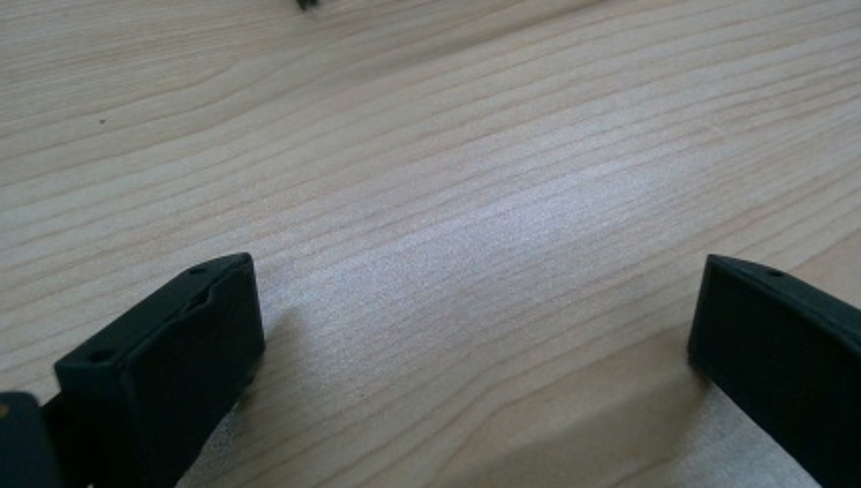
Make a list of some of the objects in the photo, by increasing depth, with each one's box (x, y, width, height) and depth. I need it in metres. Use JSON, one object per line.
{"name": "small black object", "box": [0, 254, 264, 234], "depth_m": 0.062}
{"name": "small black object", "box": [688, 256, 173, 232], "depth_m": 0.073}

